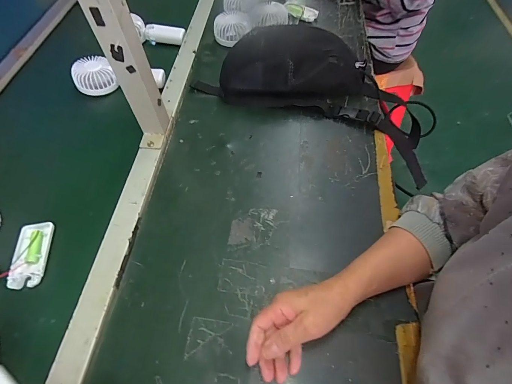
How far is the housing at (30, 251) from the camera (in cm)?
42.8
